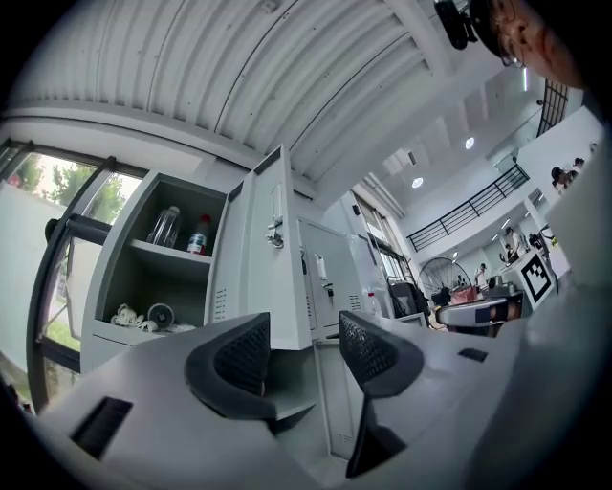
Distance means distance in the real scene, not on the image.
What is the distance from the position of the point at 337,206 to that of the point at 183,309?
6.944ft

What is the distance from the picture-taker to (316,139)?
1265mm

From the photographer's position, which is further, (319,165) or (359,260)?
(319,165)

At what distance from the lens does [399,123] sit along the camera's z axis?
930 mm

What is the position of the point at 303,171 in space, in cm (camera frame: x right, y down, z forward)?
(-1.8, -85.0, 158.2)

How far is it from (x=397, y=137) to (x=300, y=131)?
913 mm

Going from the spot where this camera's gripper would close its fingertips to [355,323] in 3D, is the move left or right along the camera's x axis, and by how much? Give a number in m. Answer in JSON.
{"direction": "right", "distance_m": 0.021}

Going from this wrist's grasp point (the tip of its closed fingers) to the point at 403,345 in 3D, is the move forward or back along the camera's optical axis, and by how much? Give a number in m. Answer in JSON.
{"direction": "back", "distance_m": 0.065}

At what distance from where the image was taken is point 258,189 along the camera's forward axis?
0.330 metres

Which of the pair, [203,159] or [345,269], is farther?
[203,159]

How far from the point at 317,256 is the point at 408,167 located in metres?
5.526

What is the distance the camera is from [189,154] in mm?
883

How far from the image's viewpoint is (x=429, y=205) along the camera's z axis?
488.0cm

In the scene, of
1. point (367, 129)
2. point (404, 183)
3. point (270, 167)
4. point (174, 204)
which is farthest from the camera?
point (404, 183)

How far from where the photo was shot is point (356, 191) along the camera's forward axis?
424.2 cm

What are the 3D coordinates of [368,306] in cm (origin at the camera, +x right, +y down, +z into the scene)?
(33.2, 32.5, 68.8)

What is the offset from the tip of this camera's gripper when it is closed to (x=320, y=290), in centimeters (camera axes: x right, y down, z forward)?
(4.8, 11.1, 39.1)

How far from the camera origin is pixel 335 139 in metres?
1.279

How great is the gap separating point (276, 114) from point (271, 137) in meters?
0.226

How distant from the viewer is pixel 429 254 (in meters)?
4.727

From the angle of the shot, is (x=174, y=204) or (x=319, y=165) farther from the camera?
(x=319, y=165)

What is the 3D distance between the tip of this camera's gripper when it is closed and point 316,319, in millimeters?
369

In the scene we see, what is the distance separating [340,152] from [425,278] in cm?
550.5

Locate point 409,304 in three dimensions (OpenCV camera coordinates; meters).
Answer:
(1.450, 0.836, 1.668)

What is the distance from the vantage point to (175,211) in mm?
389

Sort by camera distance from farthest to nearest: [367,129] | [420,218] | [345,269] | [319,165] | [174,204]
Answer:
[420,218] → [319,165] → [367,129] → [345,269] → [174,204]

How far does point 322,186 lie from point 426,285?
525.1cm
